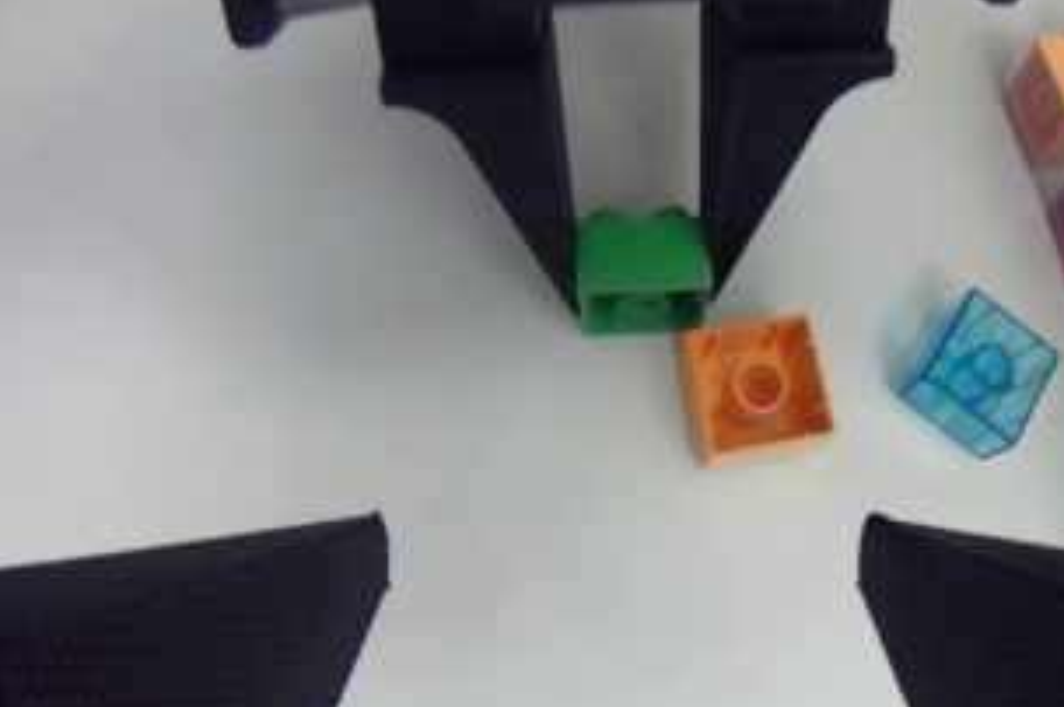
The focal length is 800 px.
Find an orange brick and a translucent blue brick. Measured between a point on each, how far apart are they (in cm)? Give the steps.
Orange brick: at (754, 386), depth ~ 19.6 cm
Translucent blue brick: at (981, 372), depth ~ 19.5 cm
Gap across the image ~ 6.1 cm
Depth gap = 19.6 - 19.5 = 0.1 cm
Total distance = sqrt(gap across the image**2 + depth gap**2) = sqrt(6.1**2 + 0.1**2) = 6.1 cm
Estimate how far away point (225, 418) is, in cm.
20.0
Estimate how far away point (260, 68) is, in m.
0.240
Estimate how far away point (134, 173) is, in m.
0.225
